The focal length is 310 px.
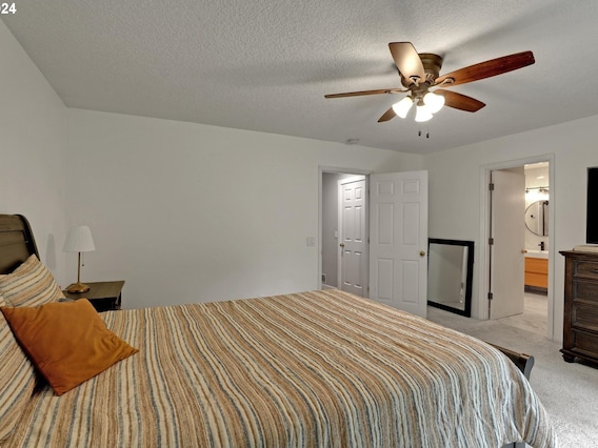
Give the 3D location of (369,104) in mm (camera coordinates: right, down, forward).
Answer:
(655, -1112, 2832)

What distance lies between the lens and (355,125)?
137 inches

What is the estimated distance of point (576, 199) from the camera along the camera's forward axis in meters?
3.17

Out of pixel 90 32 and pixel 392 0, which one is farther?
pixel 90 32

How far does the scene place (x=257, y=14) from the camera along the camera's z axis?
5.44 ft

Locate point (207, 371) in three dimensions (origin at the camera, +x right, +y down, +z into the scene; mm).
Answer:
(-360, 587, 1221)

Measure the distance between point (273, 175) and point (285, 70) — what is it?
173cm

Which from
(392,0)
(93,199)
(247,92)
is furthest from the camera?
(93,199)

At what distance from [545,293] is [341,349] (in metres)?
5.99

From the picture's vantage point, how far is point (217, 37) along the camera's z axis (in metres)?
1.86

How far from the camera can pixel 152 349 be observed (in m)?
1.44

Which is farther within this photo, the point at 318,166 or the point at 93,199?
the point at 318,166

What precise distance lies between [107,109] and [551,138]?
474 cm

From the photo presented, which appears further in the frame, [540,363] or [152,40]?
[540,363]

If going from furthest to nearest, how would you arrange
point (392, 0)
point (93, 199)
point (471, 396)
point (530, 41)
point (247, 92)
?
point (93, 199) > point (247, 92) > point (530, 41) > point (392, 0) > point (471, 396)

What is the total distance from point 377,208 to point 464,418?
3480 millimetres

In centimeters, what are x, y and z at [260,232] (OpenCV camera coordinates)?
(-47, 11, 382)

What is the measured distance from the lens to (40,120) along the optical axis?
233 centimetres

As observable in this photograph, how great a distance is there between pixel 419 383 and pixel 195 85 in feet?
8.45

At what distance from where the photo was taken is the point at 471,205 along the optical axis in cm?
424

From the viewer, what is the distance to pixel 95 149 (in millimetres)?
3100

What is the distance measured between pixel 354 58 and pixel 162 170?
2.33m

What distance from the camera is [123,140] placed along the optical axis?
3.20m
